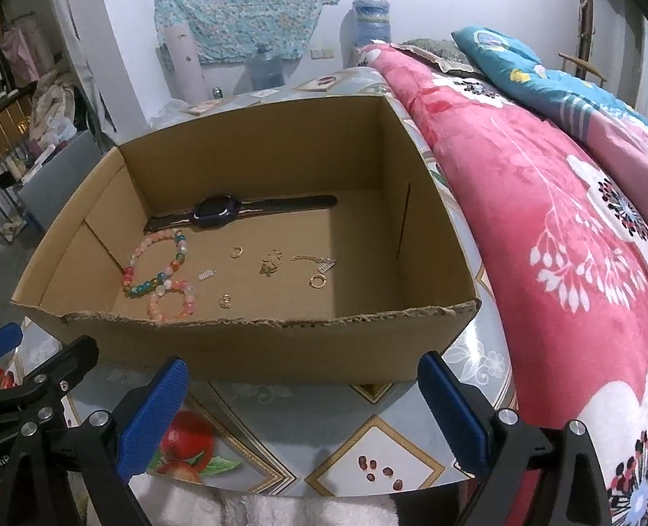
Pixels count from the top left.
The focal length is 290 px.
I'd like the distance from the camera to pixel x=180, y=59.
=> roughly 148.9 centimetres
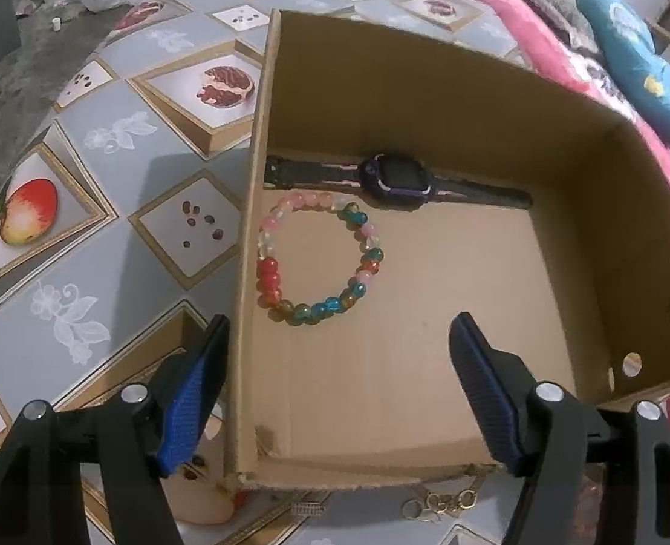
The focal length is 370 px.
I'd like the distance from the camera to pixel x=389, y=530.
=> roughly 16.7 centimetres
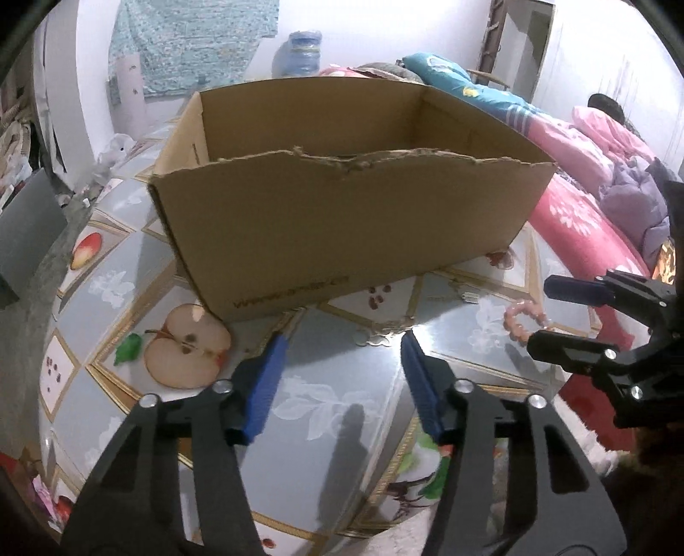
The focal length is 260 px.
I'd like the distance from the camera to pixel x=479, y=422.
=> roughly 5.7 centimetres
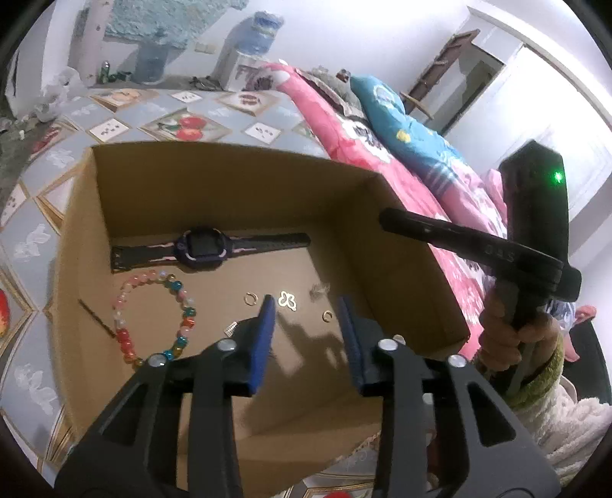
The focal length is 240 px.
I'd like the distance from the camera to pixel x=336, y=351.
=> roughly 23.3 centimetres
